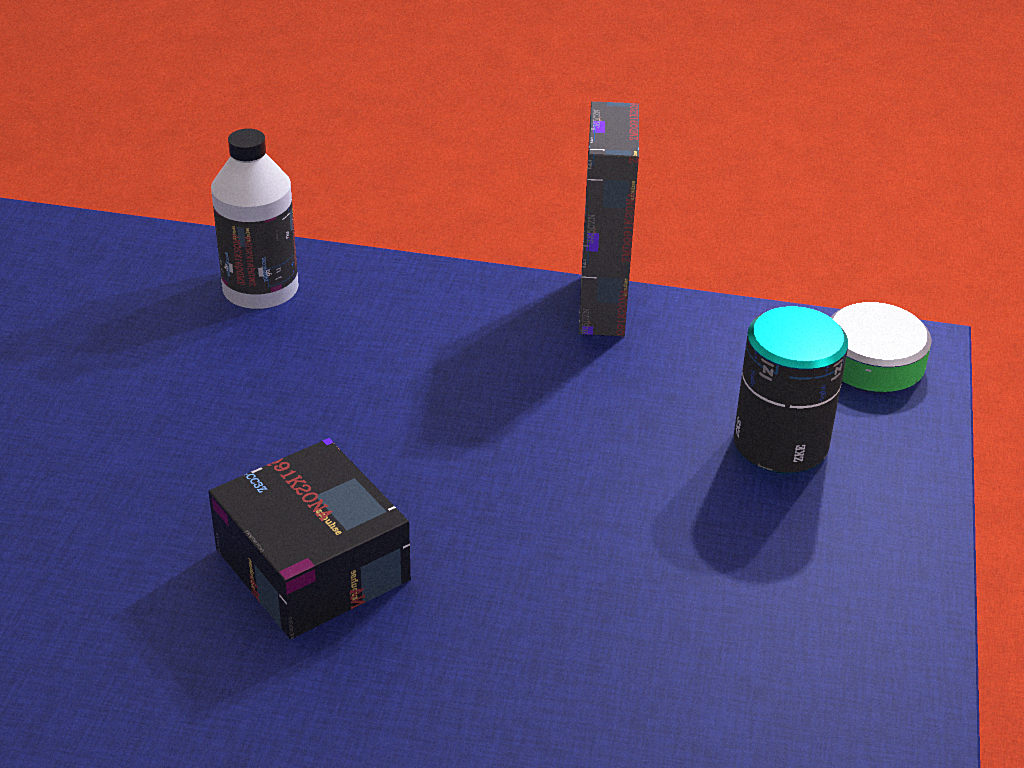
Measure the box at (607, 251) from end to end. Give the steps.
Physical size ~ 19.3 cm
Opposite edges: (603, 334), (616, 102)
Size in pixels = sqrt((616 - 603)**2 + (334 - 102)**2) = 232 px
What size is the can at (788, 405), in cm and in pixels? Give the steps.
Physical size ~ 12.6 cm
Opposite edges: (779, 472), (802, 307)
Size in pixels = sqrt((802 - 779)**2 + (472 - 307)**2) = 167 px
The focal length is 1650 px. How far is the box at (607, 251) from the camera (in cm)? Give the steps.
Depth = focal length * physical size / size in pixels = 1650 * 19.3 / 232 = 137.3 cm
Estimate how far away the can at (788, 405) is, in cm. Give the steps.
Depth = focal length * physical size / size in pixels = 1650 * 12.6 / 167 = 124.5 cm
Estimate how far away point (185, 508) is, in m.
1.22
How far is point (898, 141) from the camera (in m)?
3.17
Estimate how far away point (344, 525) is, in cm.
112.5
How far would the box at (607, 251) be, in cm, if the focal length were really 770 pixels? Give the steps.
Depth = focal length * physical size / size in pixels = 770 * 19.3 / 232 = 64.1 cm
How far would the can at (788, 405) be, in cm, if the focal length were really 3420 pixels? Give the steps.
Depth = focal length * physical size / size in pixels = 3420 * 12.6 / 167 = 258.0 cm
